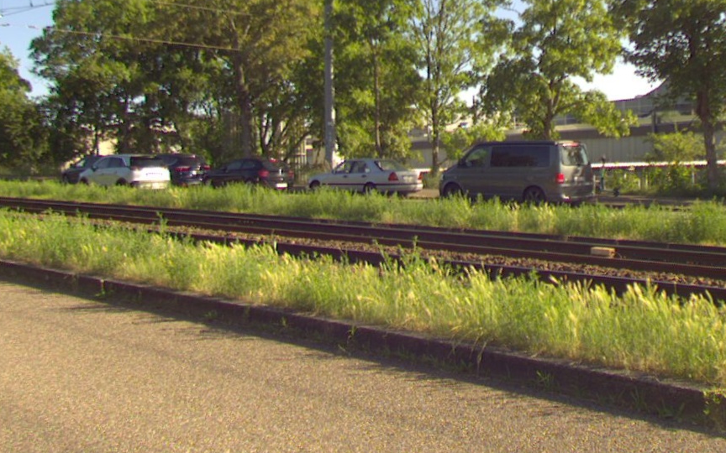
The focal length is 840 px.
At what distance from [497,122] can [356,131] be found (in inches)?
418

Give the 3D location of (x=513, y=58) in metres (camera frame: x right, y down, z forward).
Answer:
(7.48, -8.06, 40.56)

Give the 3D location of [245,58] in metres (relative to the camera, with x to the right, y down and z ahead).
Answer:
(-5.76, -8.09, 41.34)

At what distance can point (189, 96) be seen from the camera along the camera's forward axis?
55.9 m

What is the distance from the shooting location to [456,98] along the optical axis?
39879 millimetres

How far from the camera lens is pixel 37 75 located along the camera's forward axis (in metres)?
50.1

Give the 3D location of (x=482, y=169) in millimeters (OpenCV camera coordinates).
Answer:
(3527, -1593, 24241)

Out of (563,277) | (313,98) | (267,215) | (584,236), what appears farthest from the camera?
(313,98)

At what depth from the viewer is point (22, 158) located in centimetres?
6392

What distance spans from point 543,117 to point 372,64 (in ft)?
25.7

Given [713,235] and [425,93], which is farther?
[425,93]

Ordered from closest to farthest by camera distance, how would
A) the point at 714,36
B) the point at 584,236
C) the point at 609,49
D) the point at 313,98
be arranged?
the point at 584,236
the point at 714,36
the point at 609,49
the point at 313,98

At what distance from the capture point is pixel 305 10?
162 feet

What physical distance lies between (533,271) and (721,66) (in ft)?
55.7

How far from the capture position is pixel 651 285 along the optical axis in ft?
28.9

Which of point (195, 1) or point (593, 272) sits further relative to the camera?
point (195, 1)

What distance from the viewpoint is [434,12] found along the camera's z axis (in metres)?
37.6

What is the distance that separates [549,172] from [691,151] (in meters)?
9.82

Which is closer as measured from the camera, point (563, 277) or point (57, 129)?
point (563, 277)

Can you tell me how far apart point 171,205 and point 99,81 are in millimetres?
34239

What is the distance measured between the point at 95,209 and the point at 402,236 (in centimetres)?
1253

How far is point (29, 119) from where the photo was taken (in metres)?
64.8

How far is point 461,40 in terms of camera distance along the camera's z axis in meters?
39.0
